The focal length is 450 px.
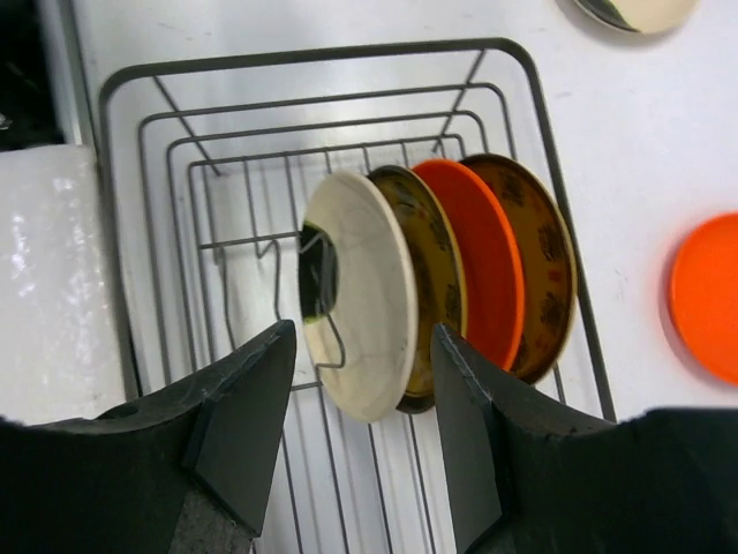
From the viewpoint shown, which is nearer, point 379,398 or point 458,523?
point 458,523

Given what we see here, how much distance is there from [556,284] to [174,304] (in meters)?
0.261

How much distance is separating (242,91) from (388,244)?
21.9cm

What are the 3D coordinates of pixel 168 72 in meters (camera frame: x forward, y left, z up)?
(0.244, 0.115, 0.110)

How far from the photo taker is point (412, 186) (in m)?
0.244

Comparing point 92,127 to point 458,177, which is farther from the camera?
point 92,127

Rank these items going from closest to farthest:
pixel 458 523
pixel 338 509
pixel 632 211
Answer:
pixel 458 523
pixel 338 509
pixel 632 211

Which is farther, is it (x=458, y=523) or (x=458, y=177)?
(x=458, y=177)

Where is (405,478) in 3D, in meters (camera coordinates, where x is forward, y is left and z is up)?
(0.336, -0.019, -0.153)

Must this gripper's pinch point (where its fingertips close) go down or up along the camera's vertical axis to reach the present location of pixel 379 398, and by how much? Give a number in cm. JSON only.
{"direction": "down", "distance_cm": 4.7}

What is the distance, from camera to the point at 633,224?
38.8 cm

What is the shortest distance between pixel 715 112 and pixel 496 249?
0.343m

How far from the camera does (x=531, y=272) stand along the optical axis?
0.252 m

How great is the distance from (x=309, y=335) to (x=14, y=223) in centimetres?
22.5

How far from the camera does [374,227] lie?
9.21 inches

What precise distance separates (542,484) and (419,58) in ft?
1.279

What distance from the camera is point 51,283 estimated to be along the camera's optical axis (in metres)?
0.317

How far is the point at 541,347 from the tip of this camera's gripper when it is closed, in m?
0.134

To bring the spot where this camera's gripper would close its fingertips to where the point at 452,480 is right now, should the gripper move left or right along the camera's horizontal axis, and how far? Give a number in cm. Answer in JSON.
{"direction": "right", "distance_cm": 2.3}

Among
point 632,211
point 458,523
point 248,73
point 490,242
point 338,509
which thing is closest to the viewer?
point 458,523

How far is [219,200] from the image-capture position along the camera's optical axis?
0.345 m

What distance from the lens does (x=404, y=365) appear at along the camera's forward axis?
218 millimetres

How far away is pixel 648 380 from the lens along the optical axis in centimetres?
37.2

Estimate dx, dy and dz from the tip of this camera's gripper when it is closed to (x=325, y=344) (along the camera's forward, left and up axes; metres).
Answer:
(0.166, 0.031, -0.030)

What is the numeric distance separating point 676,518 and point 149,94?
405 mm

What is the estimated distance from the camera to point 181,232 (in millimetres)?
338

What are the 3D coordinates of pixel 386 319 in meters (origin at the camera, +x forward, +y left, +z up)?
(0.231, -0.004, -0.023)
